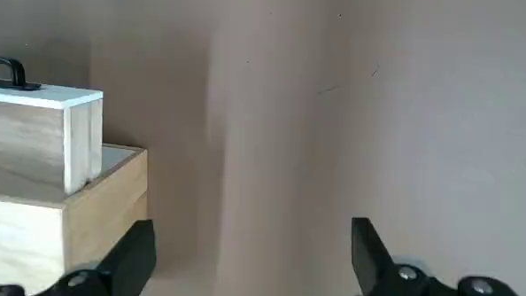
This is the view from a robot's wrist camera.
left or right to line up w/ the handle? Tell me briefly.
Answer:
Left, no doubt.
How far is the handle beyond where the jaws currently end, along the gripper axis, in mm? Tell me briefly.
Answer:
Around 264 mm to go.
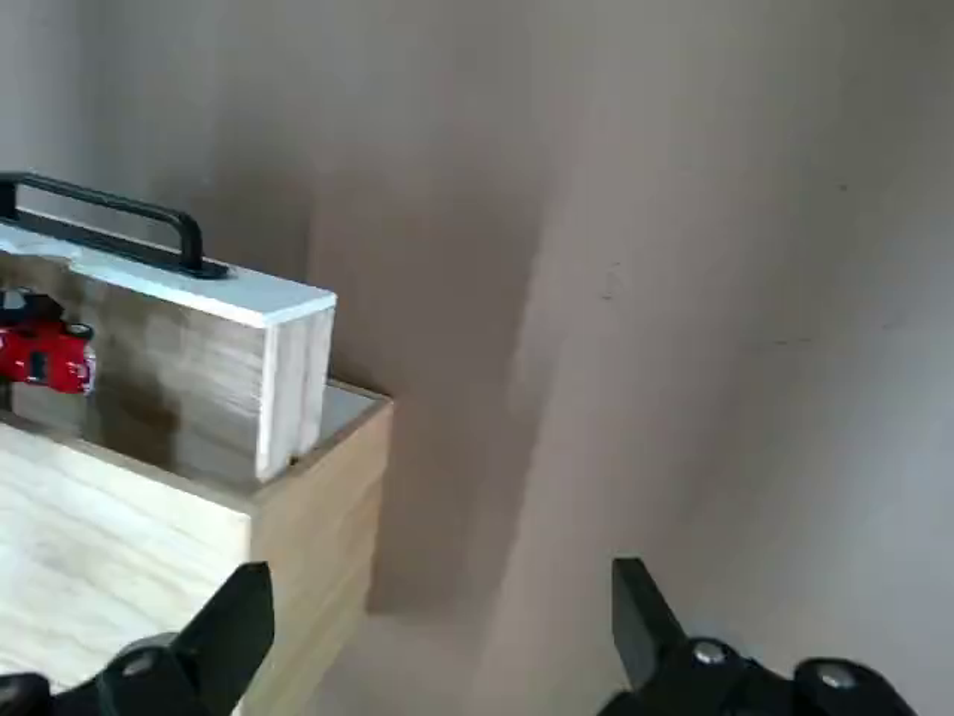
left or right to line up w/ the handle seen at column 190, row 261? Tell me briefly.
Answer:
Left, no doubt.
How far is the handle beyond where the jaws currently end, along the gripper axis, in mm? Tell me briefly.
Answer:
Around 222 mm to go.
